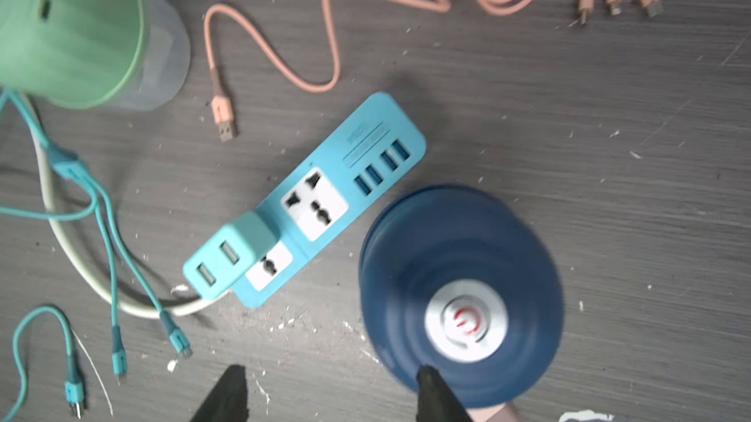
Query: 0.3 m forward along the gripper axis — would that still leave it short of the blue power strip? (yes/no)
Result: No.
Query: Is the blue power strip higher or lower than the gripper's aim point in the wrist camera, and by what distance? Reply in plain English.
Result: In the tool frame, the up-or-down offset from the tool line to the blue power strip is 0.011 m up.
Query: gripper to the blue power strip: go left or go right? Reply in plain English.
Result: To reach the blue power strip, the hand has to go right.
